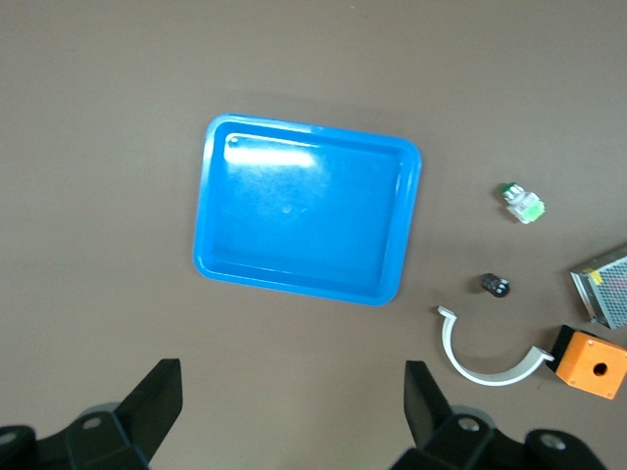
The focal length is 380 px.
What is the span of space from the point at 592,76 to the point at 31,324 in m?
1.012

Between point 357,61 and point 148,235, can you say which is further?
point 148,235

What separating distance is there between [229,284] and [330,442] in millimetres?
333

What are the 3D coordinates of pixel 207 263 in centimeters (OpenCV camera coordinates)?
(-17.8, 4.0, 61.7)

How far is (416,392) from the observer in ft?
0.427

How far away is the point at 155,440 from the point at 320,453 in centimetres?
63.4

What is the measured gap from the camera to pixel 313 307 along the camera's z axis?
640 millimetres

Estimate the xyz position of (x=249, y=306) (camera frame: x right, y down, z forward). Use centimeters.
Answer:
(-11.4, 11.5, 64.6)

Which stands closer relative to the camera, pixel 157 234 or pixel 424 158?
pixel 424 158

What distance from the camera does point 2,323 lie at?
674 mm

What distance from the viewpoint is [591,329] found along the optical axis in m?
0.618

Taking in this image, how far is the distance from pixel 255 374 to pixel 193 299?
0.170 meters

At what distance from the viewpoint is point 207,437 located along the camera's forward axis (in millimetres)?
681

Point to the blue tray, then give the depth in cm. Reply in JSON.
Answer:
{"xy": [304, 214], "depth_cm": 62.0}

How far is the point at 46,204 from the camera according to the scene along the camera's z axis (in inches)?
25.26

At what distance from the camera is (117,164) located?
62.6 centimetres

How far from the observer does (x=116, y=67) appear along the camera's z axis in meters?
0.606
